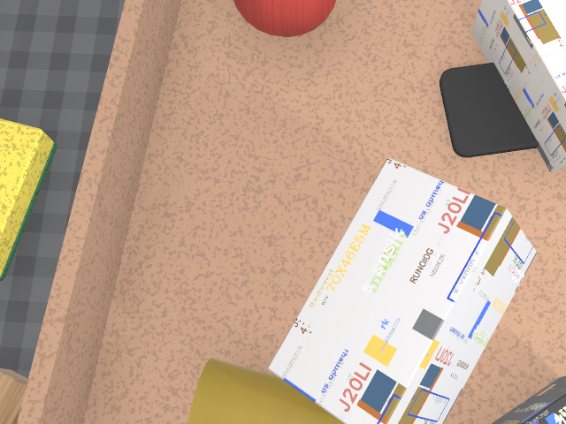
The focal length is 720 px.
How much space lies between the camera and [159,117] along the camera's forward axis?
1.733ft

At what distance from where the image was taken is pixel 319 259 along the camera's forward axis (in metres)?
0.491

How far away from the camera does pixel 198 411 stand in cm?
39.5

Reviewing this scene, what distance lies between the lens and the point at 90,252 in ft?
1.452

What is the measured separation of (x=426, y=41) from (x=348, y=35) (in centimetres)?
5.8

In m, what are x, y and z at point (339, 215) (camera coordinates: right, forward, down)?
(0.039, 0.498, 0.002)

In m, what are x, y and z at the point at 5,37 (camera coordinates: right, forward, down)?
(-0.212, 0.559, -0.134)

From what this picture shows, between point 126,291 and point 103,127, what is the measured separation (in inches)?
4.56

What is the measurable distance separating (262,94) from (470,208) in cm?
23.2

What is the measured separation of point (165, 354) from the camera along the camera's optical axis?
48.0 cm

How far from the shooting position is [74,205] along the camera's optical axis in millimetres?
437

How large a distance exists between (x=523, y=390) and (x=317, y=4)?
29.0 centimetres

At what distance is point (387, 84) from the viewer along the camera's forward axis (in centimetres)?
52.3

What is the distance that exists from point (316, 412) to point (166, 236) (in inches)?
6.75

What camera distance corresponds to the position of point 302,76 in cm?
53.0

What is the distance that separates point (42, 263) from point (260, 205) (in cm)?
15.6

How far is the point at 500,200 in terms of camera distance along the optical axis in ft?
1.618

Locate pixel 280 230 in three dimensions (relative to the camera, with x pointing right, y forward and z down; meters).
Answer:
(-0.001, 0.498, 0.013)
